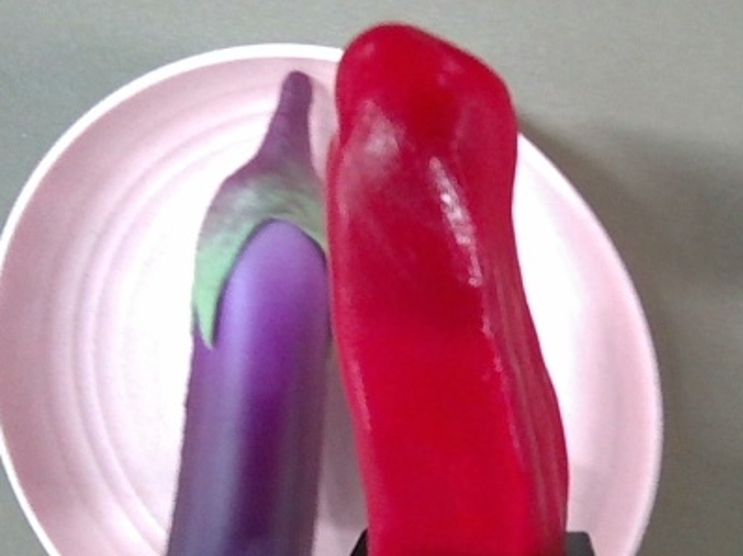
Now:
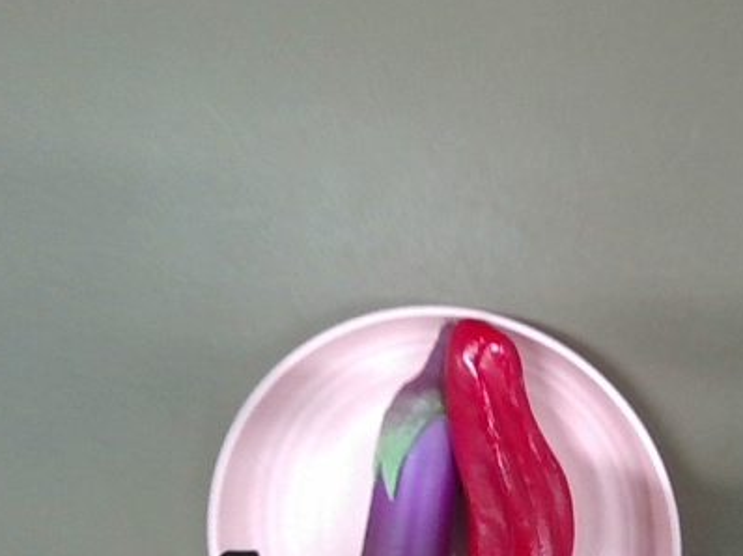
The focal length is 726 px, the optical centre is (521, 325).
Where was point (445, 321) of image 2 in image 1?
[289, 68]
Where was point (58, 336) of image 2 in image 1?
out of view
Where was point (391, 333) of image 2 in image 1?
[211, 96]
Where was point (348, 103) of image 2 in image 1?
out of view
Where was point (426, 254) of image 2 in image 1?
out of view
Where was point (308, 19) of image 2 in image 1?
out of view
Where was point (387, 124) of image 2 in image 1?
out of view
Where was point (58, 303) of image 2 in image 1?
out of view
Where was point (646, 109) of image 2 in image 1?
out of view
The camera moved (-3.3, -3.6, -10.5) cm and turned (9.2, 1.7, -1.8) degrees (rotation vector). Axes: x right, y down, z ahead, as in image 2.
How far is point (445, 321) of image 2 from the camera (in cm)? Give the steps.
Match in image 1: (289, 68)
Lens distortion: small
Corrected for the turn = (289, 68) rotated by (-9.2, -1.7, 1.8) degrees = (282, 184)
Disparity in x = 282 − 445 = -163 px
Pixels from centre = 282 − 521 = -239 px
Depth = (focal length × move right − pixels from centre × move ahead) / disparity = (726 × (-3.3) − (-239) × (-10.5)) / (-163) = (-2395.8 − 2509.5) / (-163) = -4905.3 / (-163) = 30.1 cm
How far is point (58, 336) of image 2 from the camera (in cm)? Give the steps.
Match in image 1: out of view, so can't triangulate
Estimated depth ≈ 34.4 cm
